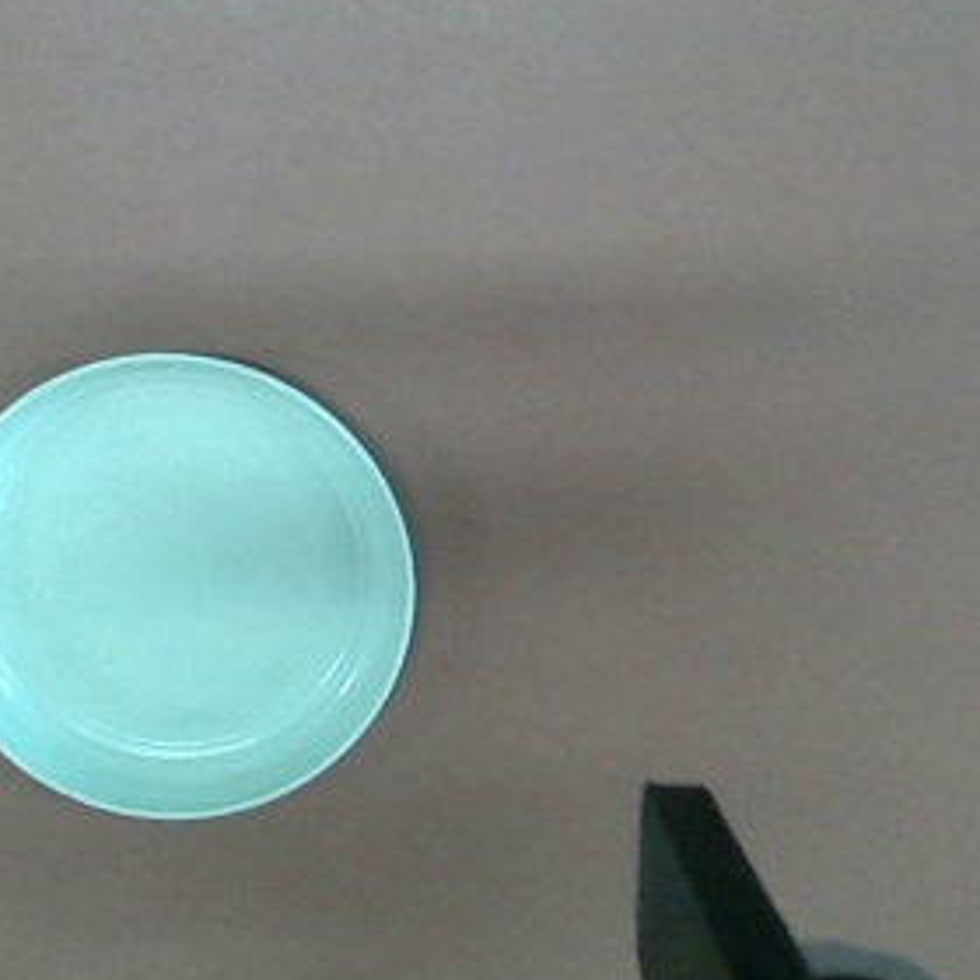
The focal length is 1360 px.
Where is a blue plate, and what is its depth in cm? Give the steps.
Location: (169, 561)
Opposite edges: (169, 355), (169, 817)
Apparent span = 817 - 355 = 462 px
Physical span: about 19.7 cm
Depth = focal length * physical span / apparent span = 1360 * 19.7 / 462 = 58.0 cm
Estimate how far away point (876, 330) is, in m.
0.554
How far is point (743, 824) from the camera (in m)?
0.588
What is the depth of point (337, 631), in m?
0.570
